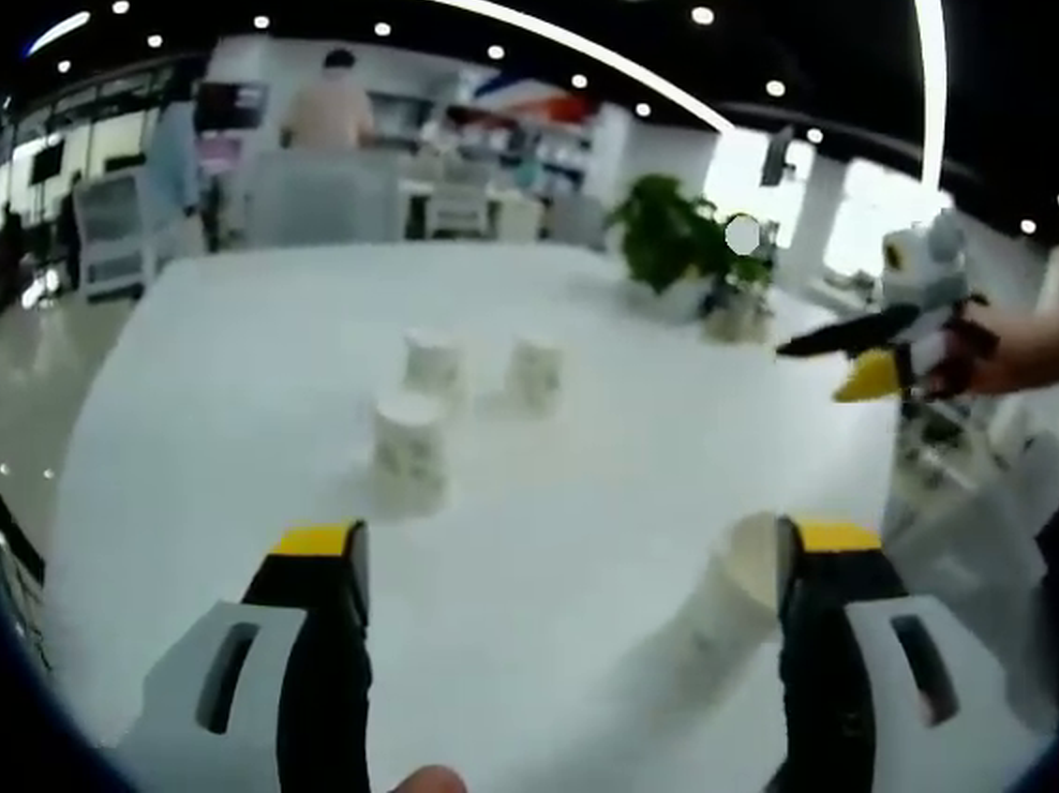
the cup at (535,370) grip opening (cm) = 5.4
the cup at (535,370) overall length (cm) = 7.7
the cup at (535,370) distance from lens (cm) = 39.4
